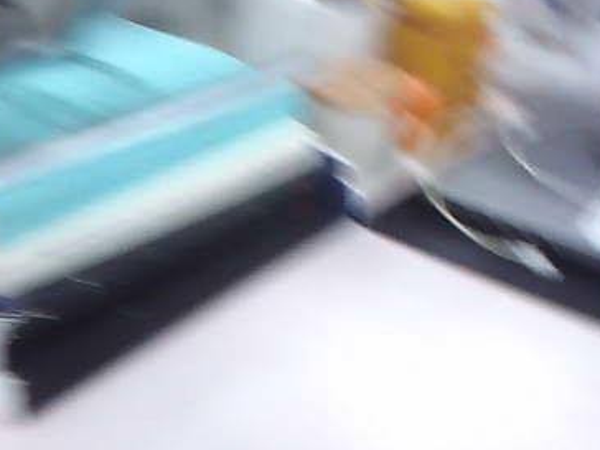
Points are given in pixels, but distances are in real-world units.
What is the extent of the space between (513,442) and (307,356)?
0.386 ft

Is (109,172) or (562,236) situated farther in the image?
(562,236)

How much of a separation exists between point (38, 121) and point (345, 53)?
0.29m

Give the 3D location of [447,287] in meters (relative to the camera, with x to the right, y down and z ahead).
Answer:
(0.094, 0.040, 0.474)

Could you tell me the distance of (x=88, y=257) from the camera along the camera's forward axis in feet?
1.30

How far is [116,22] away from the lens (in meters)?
0.59

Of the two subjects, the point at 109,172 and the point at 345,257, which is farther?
the point at 345,257

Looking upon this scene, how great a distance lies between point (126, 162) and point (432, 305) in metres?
0.20

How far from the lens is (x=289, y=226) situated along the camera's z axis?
50.3cm

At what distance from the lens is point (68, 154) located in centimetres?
38.9

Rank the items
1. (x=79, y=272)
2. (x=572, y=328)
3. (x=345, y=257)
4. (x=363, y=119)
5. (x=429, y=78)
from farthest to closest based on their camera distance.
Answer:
(x=429, y=78)
(x=363, y=119)
(x=345, y=257)
(x=572, y=328)
(x=79, y=272)

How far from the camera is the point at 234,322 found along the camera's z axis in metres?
0.44

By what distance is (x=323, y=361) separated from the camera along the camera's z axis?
406mm

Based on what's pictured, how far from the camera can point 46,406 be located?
0.36m

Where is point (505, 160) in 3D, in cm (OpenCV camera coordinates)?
(15.9, -5.0, 58.3)

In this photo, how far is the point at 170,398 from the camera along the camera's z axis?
0.38 m

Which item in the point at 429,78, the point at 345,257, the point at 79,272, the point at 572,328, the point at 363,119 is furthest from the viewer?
the point at 429,78

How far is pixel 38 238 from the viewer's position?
0.37 metres

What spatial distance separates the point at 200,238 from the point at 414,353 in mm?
142

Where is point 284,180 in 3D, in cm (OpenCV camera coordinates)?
(-1.0, -3.0, 50.2)

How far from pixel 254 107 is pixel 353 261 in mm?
120

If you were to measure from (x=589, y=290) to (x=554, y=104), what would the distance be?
269 mm

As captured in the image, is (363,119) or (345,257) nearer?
(345,257)
